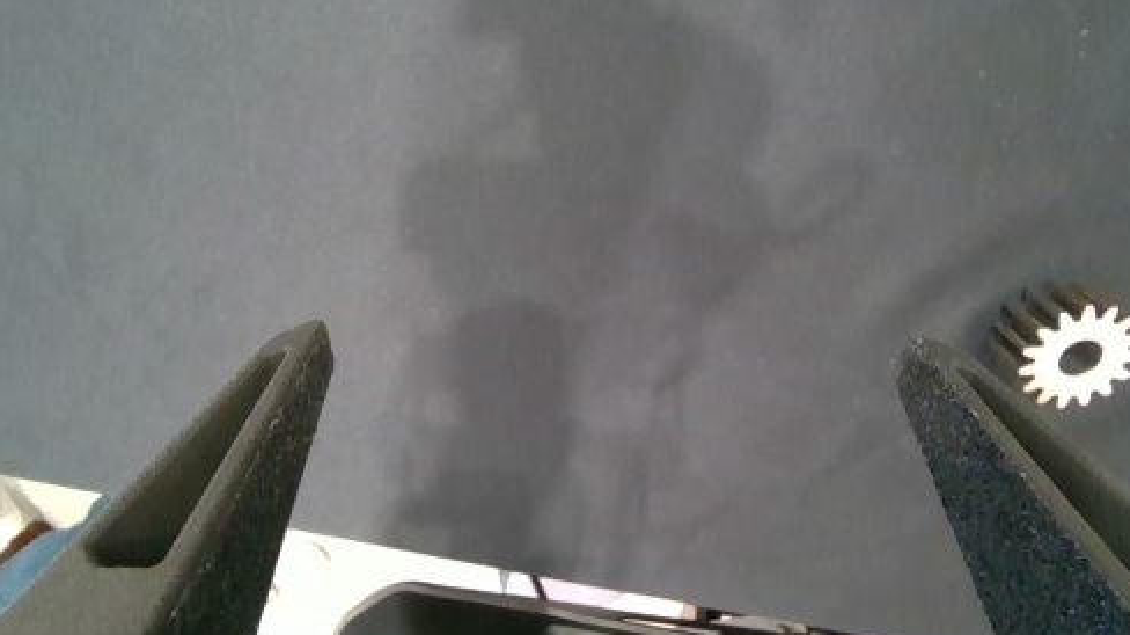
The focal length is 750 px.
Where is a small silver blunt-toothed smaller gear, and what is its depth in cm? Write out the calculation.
Pixel: (1066, 339)
Edges: (1022, 298), (1112, 388)
Apparent size = √((1112 - 1022)² + (388 - 298)²) = 127 px
Actual size ≈ 4.5 cm
Distance = focal length · actual size / apparent size = 750 · 4.5 / 127 = 26.6 cm
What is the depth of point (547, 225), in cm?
28.1
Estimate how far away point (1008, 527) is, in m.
0.094
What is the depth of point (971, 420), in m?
0.103
